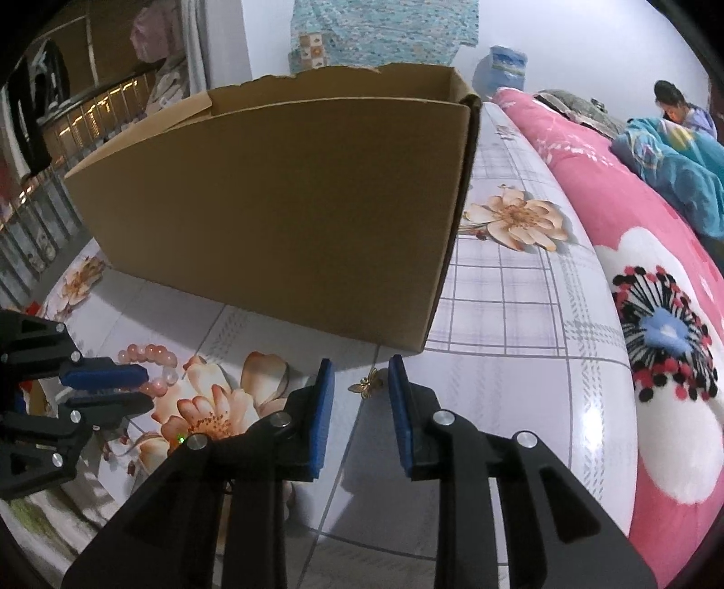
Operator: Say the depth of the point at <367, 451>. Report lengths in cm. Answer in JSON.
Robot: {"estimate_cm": 10.7}
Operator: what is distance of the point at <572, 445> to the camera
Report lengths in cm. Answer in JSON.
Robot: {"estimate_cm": 8.3}
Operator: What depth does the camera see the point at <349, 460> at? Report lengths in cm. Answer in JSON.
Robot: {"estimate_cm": 10.5}
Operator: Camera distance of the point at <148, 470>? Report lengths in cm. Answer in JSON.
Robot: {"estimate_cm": 9.5}
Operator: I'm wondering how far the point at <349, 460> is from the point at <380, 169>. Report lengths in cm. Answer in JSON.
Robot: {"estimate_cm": 10.9}
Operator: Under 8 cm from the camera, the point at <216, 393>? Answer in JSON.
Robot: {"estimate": false}
